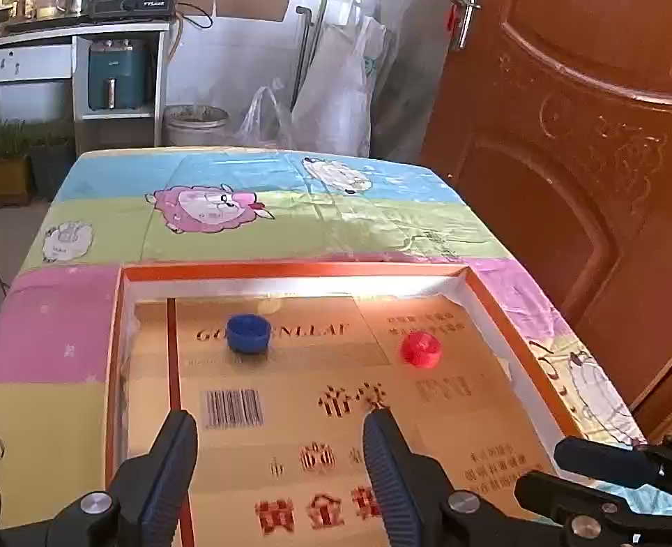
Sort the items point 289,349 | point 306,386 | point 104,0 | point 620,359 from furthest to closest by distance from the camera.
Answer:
point 104,0, point 620,359, point 289,349, point 306,386

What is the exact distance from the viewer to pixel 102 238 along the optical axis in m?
0.359

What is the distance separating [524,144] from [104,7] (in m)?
1.356

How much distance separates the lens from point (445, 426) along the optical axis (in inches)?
10.67

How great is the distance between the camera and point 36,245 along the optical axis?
328 millimetres

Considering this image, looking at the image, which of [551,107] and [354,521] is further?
[551,107]

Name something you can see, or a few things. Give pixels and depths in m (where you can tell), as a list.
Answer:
- kitchen counter (28, 45): 1.079 m
- cloth (49, 324): 0.259 m
- blue cap (246, 333): 0.281 m
- tray (398, 421)
- red cap (420, 347): 0.308 m

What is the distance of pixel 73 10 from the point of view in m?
1.343

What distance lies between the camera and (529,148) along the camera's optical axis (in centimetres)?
77.0

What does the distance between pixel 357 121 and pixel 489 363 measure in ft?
4.054

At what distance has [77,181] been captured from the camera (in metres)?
0.437

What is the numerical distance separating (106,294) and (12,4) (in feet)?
6.438

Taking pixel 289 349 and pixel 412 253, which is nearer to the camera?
pixel 289 349

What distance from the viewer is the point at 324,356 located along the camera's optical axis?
0.973 feet

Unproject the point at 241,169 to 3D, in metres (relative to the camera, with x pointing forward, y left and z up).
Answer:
(0.532, 0.119, 0.136)

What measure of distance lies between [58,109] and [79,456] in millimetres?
1849

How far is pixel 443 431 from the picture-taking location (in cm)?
26.7

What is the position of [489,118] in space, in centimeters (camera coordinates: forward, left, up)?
(87.2, -34.8, 34.7)
